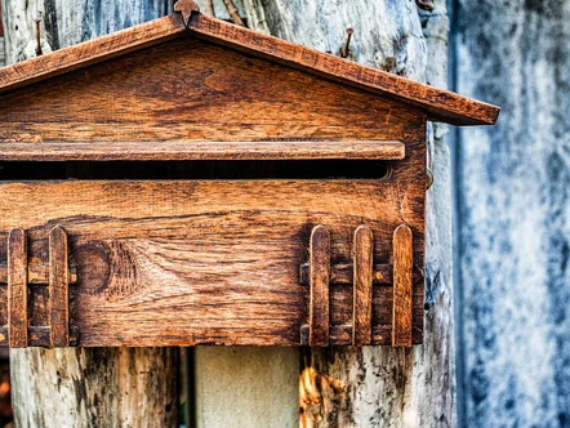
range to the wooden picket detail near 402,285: 74.2 centimeters
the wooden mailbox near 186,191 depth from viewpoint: 74.5 centimeters
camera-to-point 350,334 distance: 75.0 centimeters
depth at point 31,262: 74.6 centimeters
